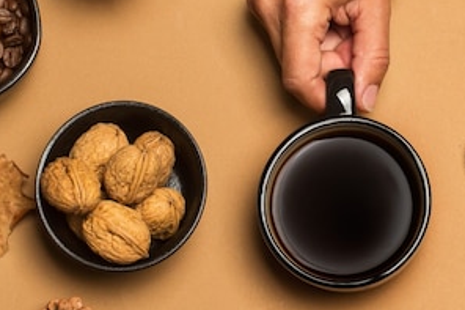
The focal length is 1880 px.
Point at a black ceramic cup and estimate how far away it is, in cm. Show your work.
Location: (344, 197)
Opposite edges: (343, 290), (346, 70)
Apparent size = sqrt((346 - 343)**2 + (290 - 70)**2) = 220 px
Actual size ~ 12.9 cm
Distance = focal length * actual size / apparent size = 1880 * 12.9 / 220 = 110.2 cm
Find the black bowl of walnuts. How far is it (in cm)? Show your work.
Location: (120, 186)
Opposite edges: (57, 247), (184, 126)
Apparent size = sqrt((184 - 57)**2 + (247 - 126)**2) = 175 px
Actual size ~ 10.1 cm
Distance = focal length * actual size / apparent size = 1880 * 10.1 / 175 = 108.5 cm
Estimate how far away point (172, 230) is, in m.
1.08
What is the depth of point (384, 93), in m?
1.14
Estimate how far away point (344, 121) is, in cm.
108.9
